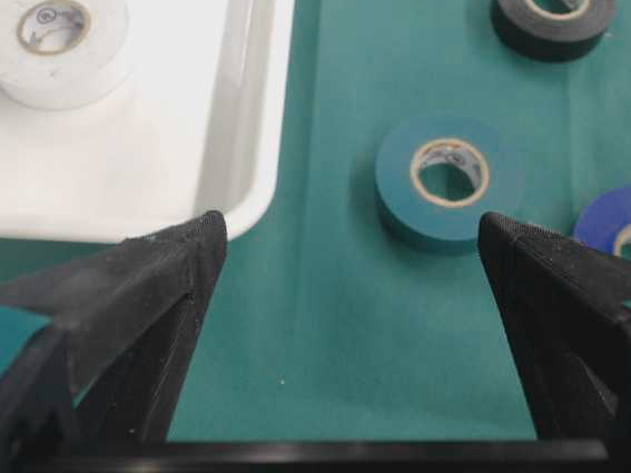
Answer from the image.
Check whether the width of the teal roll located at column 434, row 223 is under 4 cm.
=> No.
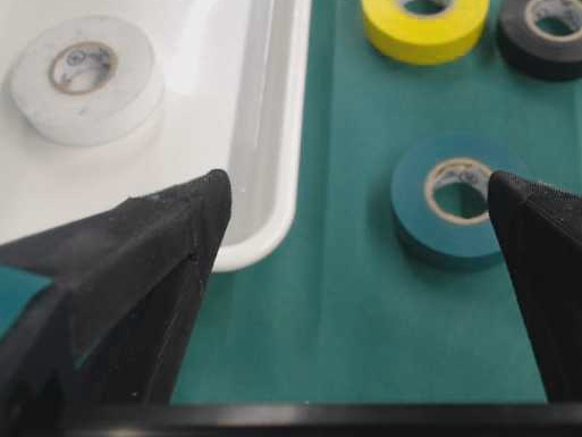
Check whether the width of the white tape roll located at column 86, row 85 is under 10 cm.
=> Yes.
